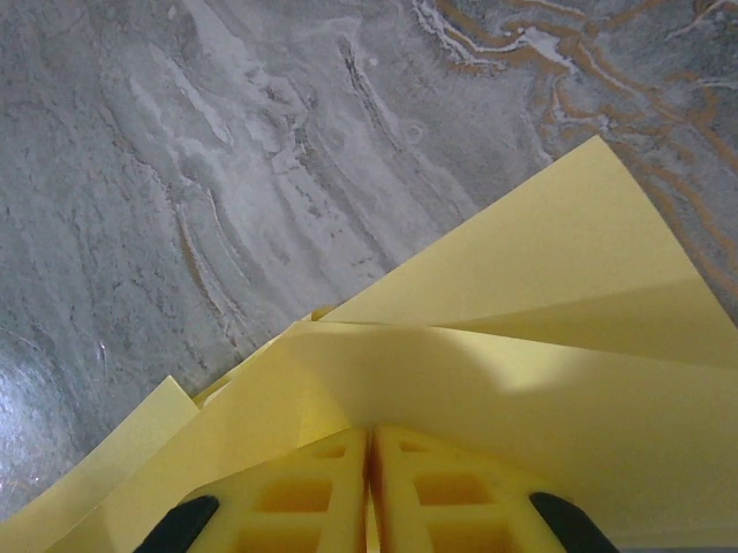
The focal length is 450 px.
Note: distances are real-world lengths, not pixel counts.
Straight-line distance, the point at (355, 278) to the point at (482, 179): 3 cm.
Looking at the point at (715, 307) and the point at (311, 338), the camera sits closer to the point at (715, 307).
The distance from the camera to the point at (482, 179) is 8 cm.
